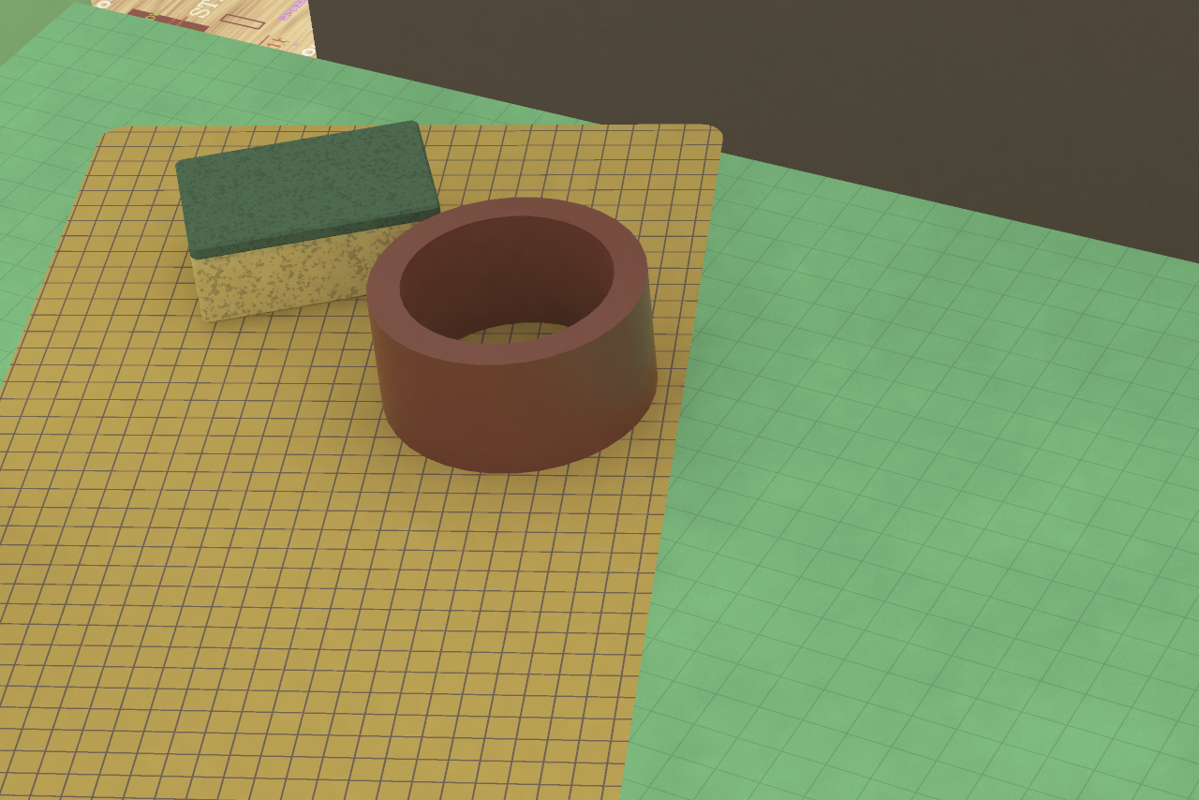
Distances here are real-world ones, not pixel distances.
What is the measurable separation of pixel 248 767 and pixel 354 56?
2.118 feet

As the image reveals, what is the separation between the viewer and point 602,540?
4.033 feet

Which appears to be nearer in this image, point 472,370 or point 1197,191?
point 472,370

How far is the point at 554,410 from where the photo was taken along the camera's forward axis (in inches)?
49.10

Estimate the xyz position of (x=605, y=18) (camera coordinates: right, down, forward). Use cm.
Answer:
(0.3, -17.3, 164.3)

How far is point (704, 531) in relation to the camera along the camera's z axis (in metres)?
1.23

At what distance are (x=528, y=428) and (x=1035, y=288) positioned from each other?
0.668 feet

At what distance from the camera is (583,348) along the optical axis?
1238mm

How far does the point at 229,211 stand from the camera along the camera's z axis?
52.73 inches

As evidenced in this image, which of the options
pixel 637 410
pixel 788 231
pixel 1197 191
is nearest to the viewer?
pixel 637 410

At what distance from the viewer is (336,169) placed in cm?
135.6

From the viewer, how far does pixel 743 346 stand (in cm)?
130.9

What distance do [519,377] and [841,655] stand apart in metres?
0.15

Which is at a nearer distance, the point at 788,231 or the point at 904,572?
the point at 904,572

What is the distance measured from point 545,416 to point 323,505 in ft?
0.27

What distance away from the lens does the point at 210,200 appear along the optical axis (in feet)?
4.42

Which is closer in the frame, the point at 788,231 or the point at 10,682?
the point at 10,682

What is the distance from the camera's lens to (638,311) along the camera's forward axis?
1.26 m

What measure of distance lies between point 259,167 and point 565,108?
349 millimetres

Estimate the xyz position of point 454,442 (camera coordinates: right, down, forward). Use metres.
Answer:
(-0.050, 0.015, 1.259)

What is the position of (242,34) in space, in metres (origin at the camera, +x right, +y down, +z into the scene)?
(-0.318, -0.325, 3.216)

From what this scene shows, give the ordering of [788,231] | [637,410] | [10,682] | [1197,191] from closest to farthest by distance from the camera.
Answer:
[10,682] < [637,410] < [788,231] < [1197,191]

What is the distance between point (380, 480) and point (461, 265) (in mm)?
92
